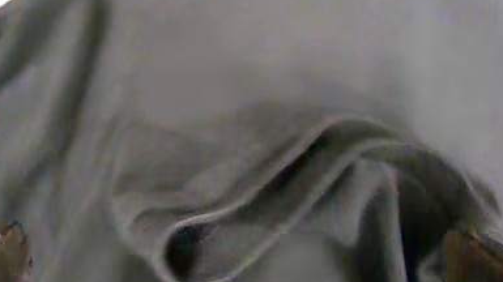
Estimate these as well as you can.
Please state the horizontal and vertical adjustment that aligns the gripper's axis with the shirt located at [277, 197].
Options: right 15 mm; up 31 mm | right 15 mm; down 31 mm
right 15 mm; down 31 mm
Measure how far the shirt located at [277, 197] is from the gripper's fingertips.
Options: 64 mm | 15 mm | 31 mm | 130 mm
64 mm
